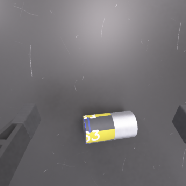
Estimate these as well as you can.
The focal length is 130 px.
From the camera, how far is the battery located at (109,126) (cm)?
about 14.8 centimetres
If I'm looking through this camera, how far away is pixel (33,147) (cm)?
about 16.8 centimetres
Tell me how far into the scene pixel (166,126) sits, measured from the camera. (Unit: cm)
about 20.0 centimetres
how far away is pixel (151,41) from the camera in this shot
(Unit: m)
about 0.173 metres
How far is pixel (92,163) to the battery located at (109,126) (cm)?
about 7.7 centimetres
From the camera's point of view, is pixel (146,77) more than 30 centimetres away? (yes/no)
no
